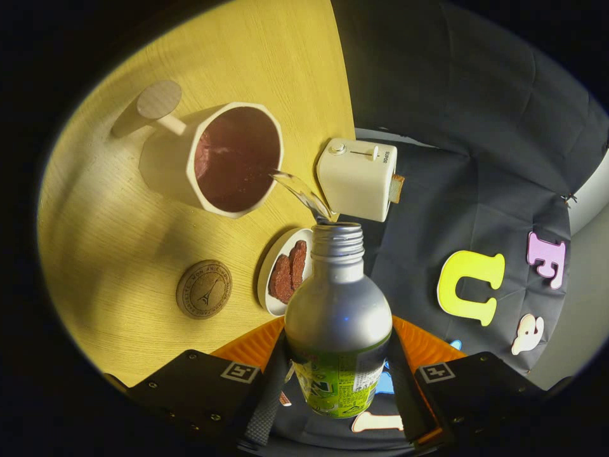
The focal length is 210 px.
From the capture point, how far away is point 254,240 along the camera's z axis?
0.31 meters

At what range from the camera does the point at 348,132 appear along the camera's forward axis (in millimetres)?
515

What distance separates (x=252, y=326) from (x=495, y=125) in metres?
1.15

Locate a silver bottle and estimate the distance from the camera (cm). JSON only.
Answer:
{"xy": [338, 304], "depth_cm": 9.4}

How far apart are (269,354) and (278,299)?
316mm

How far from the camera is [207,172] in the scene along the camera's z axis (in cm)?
15.9

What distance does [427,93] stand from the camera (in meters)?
0.54

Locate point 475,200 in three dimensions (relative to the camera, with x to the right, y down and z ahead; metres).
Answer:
(0.762, -0.162, 0.703)

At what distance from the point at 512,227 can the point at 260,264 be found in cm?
107.2

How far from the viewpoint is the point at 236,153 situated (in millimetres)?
151

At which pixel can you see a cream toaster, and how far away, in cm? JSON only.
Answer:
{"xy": [358, 178], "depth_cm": 37.8}

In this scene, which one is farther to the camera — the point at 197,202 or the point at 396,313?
the point at 396,313

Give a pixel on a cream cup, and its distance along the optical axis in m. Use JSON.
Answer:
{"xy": [230, 158], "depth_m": 0.154}

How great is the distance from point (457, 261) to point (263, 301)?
712 millimetres

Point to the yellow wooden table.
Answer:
(121,240)

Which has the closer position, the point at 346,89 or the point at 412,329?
the point at 412,329

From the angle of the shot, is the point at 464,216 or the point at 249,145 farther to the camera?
the point at 464,216

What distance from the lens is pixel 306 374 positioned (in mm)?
99

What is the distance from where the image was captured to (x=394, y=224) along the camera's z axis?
29.08 inches

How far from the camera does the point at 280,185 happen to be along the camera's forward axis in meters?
0.33

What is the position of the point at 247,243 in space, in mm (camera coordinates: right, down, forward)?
(-83, 24, 294)

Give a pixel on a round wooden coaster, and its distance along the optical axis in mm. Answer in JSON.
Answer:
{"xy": [204, 289], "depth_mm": 224}
